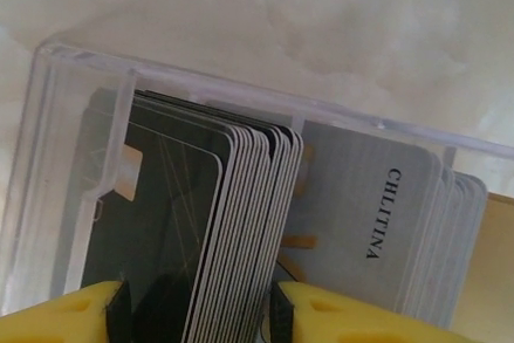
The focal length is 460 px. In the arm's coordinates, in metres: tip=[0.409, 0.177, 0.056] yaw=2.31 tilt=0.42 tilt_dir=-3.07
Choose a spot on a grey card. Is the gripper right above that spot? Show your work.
Grey card: at (363, 219)
Spot straight below the gripper: (202, 304)
Gap right in the image ≈ 0.027 m
Gap up in the image ≈ 0.020 m
Image right, in the arm's axes = (cos(yaw), sin(yaw)) = (cos(2.31), sin(2.31)) = (-0.674, 0.739)
Image up, in the arm's axes = (-sin(yaw), cos(yaw)) = (-0.739, -0.674)
Move = gap right * image right + gap up * image up = 0.027 * (-0.674, 0.739) + 0.020 * (-0.739, -0.674) = (-0.033, 0.006) m
Target = tip + move = (0.409, 0.177) + (-0.033, 0.006) = (0.376, 0.183) m
Length of the move = sqrt((-0.033)^2 + 0.006^2) = 0.034 m
Lined up (within 0.02 m)? 0.034 >= 0.02, so no
